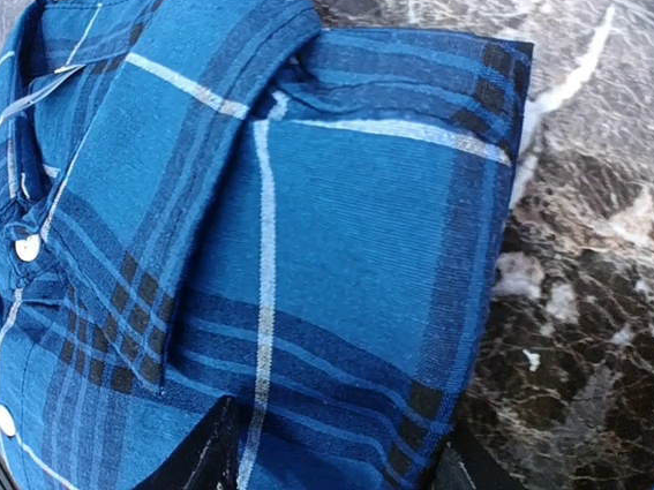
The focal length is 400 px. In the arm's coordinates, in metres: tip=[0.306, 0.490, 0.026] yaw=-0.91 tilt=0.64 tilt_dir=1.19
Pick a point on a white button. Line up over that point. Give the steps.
White button: pixel (29, 247)
Where the gripper would land: (329, 414)
Gap right in the picture ≈ -0.099 m
Gap up in the picture ≈ 0.043 m
Picture right, in the arm's axes = (cos(yaw), sin(yaw)) = (cos(-0.91), sin(-0.91)) = (0.614, -0.790)
Picture up, in the arm's axes = (-sin(yaw), cos(yaw)) = (0.790, 0.614)
Move = gap right × picture right + gap up × picture up = -0.099 × (0.614, -0.790) + 0.043 × (0.790, 0.614) = (-0.027, 0.105) m
Target = tip + move = (0.306, 0.490) + (-0.027, 0.105) = (0.279, 0.595) m
Length of the move = √((-0.027)² + 0.105²) = 0.108 m
Lined up already (within 0.02 m)? 0.108 ≥ 0.02, so no
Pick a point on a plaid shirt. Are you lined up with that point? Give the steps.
Plaid shirt: pixel (262, 195)
Where the gripper would land: (329, 414)
Gap right in the picture ≈ -0.008 m
Gap up in the picture ≈ 0.055 m
Picture right, in the arm's axes = (cos(yaw), sin(yaw)) = (cos(-0.91), sin(-0.91)) = (0.614, -0.790)
Picture up, in the arm's axes = (-sin(yaw), cos(yaw)) = (0.790, 0.614)
Move = gap right × picture right + gap up × picture up = -0.008 × (0.614, -0.790) + 0.055 × (0.790, 0.614) = (0.039, 0.040) m
Target = tip + move = (0.306, 0.490) + (0.039, 0.040) = (0.345, 0.530) m
Length of the move = √(0.039² + 0.040²) = 0.056 m
Lined up (within 0.02 m)? 0.056 ≥ 0.02, so no
